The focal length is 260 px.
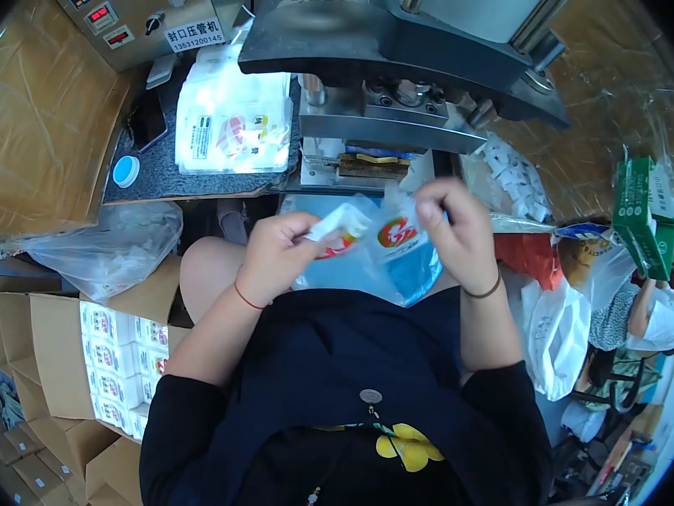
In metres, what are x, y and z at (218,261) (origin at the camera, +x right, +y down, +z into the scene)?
(-0.220, 0.016, 0.453)

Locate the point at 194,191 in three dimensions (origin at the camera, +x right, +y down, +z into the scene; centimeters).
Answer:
(-22.9, -10.0, 36.8)

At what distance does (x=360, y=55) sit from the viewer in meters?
0.117

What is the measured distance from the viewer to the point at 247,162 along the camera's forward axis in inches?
15.04

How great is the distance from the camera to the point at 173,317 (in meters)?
0.641

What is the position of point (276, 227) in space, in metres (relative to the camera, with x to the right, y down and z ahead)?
(-0.066, -0.027, 0.280)

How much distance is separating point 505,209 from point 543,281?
37.6 cm

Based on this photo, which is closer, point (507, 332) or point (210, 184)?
point (507, 332)

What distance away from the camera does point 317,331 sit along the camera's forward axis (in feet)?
1.215

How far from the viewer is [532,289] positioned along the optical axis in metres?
0.728

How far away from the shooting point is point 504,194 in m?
0.402

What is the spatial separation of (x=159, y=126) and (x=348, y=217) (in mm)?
463

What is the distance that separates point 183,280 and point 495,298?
53.0 centimetres

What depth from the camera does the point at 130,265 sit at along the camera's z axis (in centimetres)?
54.2

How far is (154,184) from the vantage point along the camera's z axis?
1.204ft

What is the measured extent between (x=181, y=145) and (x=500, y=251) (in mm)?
953

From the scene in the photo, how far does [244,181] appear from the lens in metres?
0.378

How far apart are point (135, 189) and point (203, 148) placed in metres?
0.160

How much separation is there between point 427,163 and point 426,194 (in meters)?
0.219
